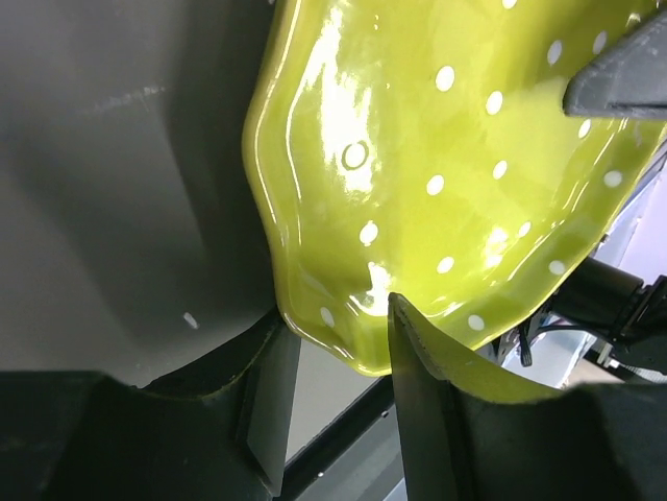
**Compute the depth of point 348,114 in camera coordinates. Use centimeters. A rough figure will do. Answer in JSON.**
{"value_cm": 12}

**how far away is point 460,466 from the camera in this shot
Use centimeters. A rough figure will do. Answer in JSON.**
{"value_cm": 6}

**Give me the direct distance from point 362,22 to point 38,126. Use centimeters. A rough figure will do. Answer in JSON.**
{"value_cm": 8}

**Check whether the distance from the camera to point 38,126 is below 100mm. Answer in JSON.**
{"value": true}

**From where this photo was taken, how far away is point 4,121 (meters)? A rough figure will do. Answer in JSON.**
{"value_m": 0.07}

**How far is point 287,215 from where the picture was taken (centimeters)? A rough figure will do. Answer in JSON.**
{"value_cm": 12}

